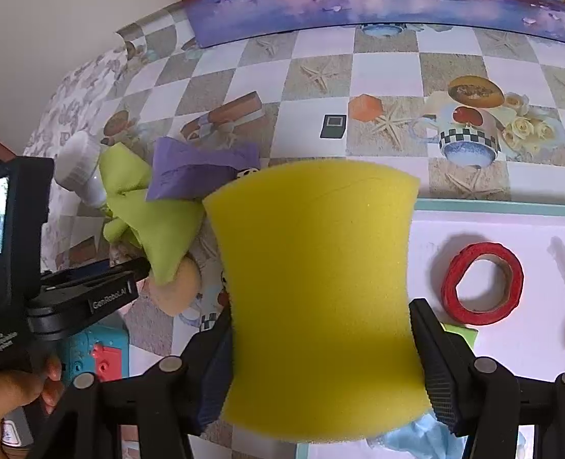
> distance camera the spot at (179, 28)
That's 38.1 cm.
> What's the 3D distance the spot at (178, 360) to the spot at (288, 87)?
It comes to 27.3 cm.
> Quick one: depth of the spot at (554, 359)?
14.1 cm from the camera.
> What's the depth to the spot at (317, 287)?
Its depth is about 8.5 cm.
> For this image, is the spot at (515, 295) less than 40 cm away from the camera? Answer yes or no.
Yes.
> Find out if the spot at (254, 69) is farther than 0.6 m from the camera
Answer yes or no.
No.
